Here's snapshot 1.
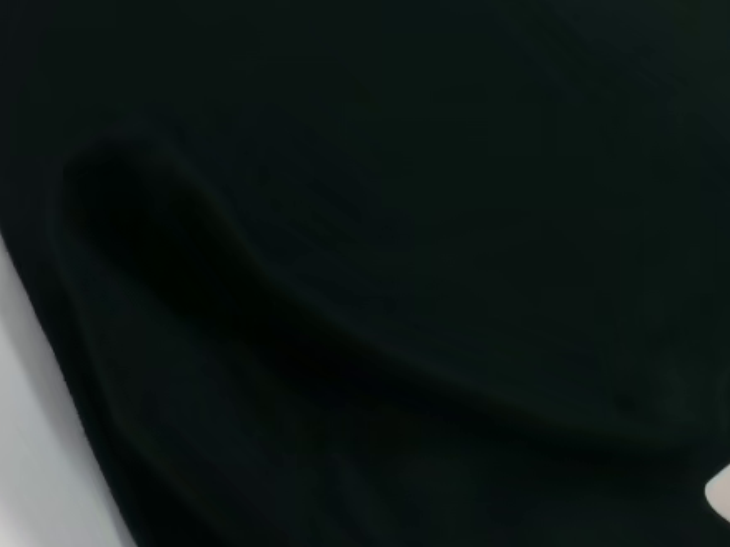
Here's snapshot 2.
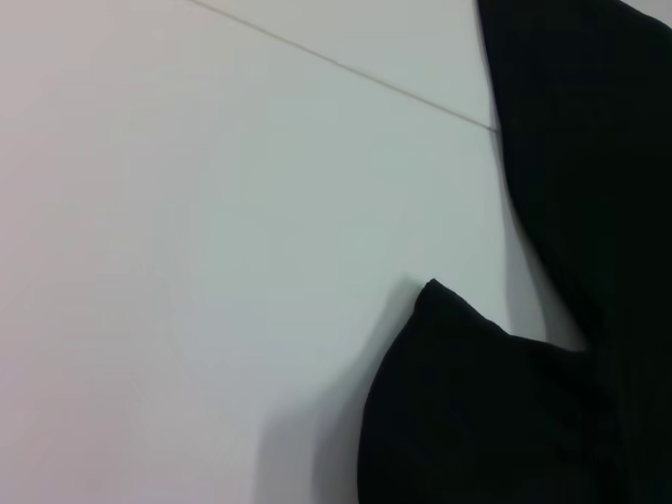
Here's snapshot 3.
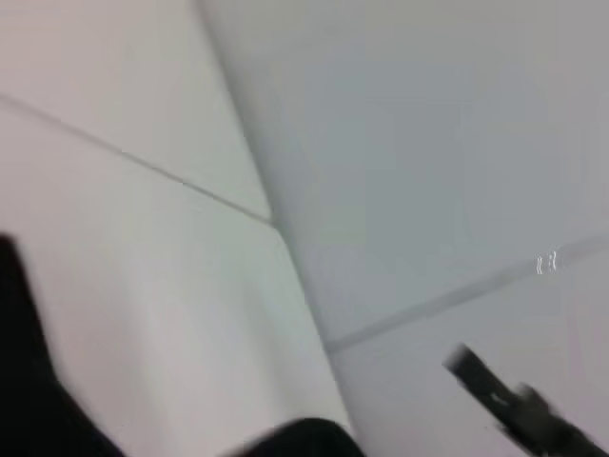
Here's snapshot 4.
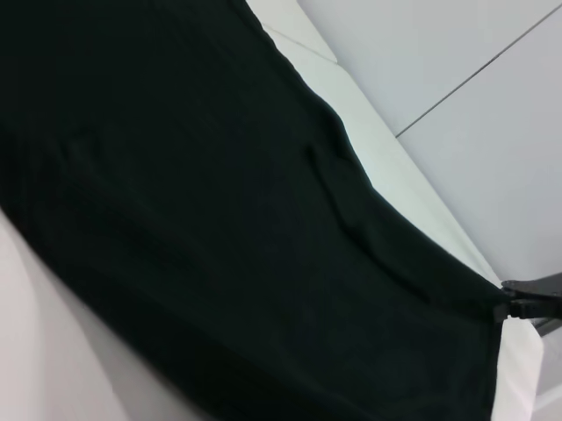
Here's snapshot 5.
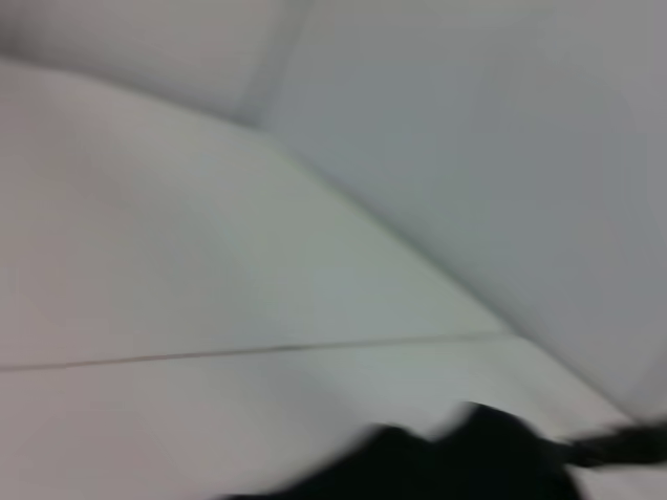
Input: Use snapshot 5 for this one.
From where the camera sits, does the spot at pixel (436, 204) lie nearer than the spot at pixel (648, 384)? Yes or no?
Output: no
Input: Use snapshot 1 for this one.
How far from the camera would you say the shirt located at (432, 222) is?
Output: 36.2 cm
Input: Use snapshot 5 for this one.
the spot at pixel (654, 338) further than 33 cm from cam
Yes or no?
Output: yes
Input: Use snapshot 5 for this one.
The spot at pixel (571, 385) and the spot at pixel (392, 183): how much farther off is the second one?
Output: 21.4 cm
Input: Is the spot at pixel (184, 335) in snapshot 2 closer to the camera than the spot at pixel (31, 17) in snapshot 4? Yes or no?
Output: yes
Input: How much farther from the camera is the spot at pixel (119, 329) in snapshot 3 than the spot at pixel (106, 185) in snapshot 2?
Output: 10.6 cm
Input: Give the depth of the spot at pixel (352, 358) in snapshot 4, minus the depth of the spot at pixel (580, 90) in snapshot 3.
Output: -25.8 cm
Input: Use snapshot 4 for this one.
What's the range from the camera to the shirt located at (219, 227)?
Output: 35.0 cm
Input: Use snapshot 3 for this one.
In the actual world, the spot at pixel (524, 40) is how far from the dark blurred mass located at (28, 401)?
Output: 61.3 cm
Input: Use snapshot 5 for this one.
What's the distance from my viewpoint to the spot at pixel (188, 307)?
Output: 47.1 cm
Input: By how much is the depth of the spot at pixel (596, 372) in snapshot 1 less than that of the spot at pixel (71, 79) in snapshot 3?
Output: 10.8 cm
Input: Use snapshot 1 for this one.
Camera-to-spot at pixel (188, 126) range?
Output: 34.0 cm
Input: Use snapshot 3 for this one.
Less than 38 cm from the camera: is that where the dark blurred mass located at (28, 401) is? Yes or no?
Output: yes
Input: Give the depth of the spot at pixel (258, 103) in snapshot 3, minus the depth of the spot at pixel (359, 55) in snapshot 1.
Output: 34.4 cm
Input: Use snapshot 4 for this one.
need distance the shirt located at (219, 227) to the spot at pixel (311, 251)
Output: 9.4 cm
